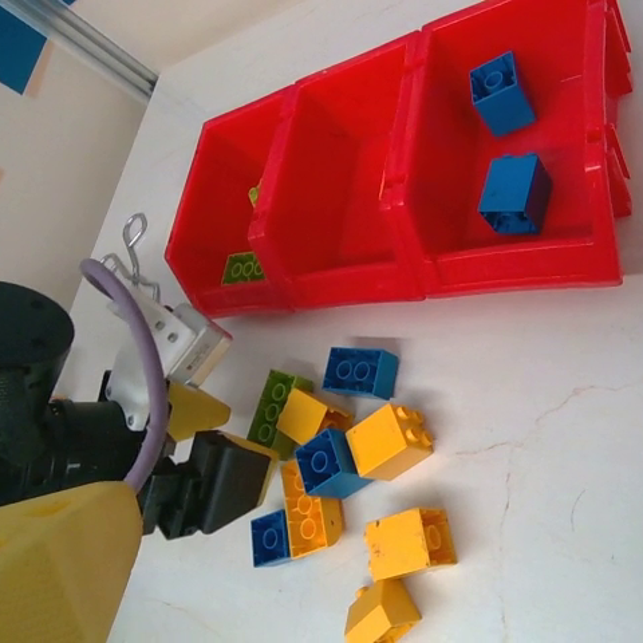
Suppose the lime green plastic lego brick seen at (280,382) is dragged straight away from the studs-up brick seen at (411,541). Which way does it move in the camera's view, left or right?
left
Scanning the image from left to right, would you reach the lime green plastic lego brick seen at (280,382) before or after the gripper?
before
